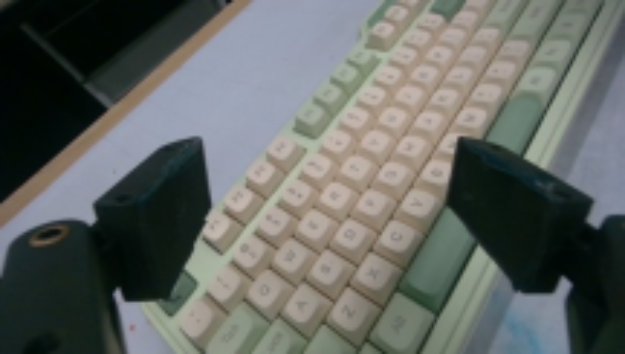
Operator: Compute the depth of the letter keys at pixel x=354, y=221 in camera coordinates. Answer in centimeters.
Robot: approximately 15.2 cm
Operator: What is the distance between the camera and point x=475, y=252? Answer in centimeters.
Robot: approximately 13.4 cm
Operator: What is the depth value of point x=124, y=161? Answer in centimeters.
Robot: approximately 31.0 cm
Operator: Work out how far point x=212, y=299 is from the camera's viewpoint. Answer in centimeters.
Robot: approximately 15.4 cm
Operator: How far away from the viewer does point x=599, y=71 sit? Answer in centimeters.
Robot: approximately 17.9 cm
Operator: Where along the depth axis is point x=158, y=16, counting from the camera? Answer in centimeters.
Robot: approximately 147.6 cm
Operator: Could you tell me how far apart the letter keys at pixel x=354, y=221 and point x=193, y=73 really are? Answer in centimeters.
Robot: approximately 30.2 cm
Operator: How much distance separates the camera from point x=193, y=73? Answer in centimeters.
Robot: approximately 36.8 cm
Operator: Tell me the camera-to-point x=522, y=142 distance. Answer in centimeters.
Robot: approximately 15.1 cm
